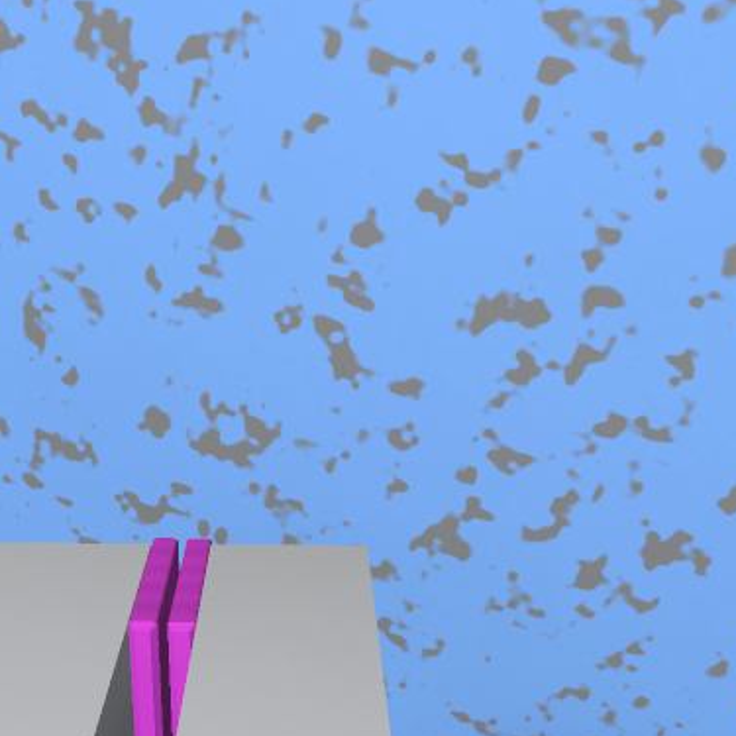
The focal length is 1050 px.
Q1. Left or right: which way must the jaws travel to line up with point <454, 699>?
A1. Right!

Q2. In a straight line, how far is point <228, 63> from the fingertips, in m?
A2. 0.048 m from the fingertips.

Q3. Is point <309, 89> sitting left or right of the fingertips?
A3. Going by the photo, right.

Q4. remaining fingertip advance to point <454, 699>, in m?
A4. 0.007 m.

